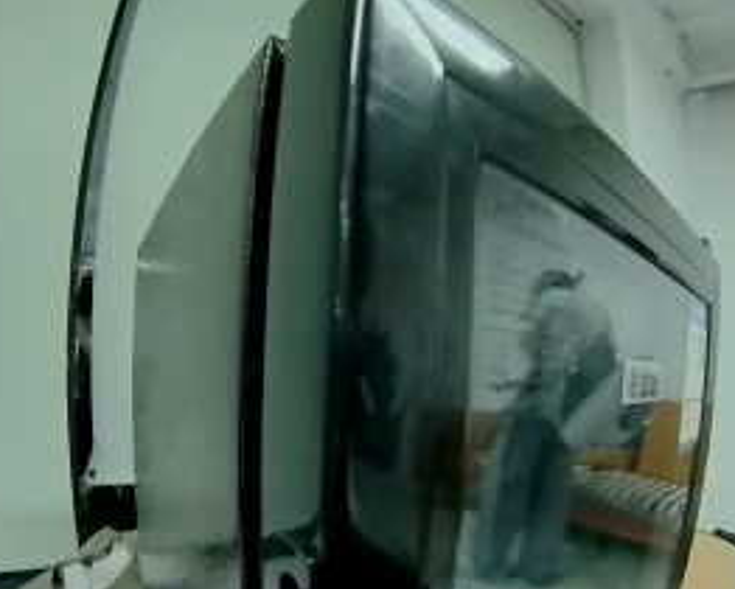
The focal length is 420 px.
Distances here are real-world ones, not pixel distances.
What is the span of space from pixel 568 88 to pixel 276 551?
2.083 metres

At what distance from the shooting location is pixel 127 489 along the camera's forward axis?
764mm

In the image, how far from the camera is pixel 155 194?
0.824 meters

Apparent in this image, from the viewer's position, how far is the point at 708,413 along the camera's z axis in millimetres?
242

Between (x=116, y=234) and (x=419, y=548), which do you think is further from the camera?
(x=116, y=234)

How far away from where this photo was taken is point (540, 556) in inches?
4.64

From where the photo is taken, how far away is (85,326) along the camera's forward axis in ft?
2.401

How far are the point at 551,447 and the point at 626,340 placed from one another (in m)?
0.062

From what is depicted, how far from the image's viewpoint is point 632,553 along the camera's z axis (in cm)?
15.9

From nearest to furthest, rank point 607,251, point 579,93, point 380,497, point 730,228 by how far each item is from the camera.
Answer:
1. point 380,497
2. point 607,251
3. point 579,93
4. point 730,228

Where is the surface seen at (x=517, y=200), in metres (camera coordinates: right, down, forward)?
(0.044, -0.029, 0.125)

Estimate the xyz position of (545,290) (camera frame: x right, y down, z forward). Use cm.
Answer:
(5.6, -0.3, 12.9)

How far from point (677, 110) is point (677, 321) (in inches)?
106.82

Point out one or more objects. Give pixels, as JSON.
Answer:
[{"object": "glass door", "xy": [562, 382]}]

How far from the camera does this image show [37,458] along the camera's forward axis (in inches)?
24.89

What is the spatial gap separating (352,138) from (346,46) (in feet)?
0.089

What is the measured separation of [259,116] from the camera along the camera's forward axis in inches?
5.04

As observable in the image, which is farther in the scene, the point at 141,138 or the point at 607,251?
the point at 141,138
